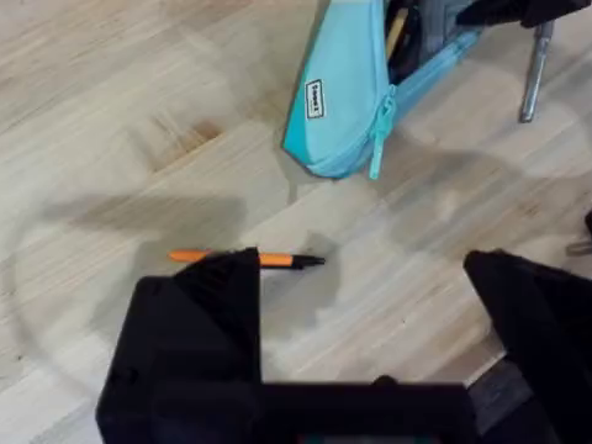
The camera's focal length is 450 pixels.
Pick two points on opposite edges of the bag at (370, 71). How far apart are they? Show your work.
True size ≈ 11.1 cm
Edges: (317, 33), (415, 104)
Size in the image = √((415 - 317)² + (104 - 33)²) = 121 px
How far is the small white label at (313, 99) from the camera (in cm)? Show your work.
True size ≈ 3.5 cm
Edges: (312, 81), (316, 118)
Size in the image = √((316 - 312)² + (118 - 81)²) = 37 px
Distance from the camera = focal length · true size / size in the image = 450 · 3.5 / 37 = 42.6 cm
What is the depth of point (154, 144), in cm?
40.5
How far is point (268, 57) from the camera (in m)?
0.43
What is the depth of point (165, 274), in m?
0.41
